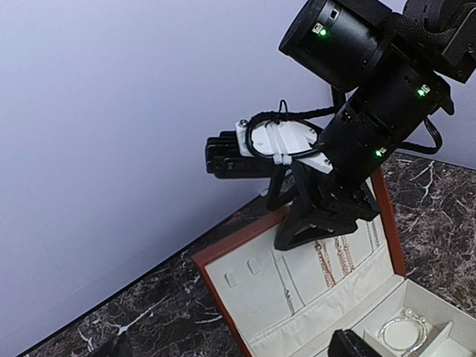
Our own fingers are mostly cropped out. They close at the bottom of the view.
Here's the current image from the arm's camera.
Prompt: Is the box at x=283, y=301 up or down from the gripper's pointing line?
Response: down

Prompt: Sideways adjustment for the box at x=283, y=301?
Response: right 0.056 meters

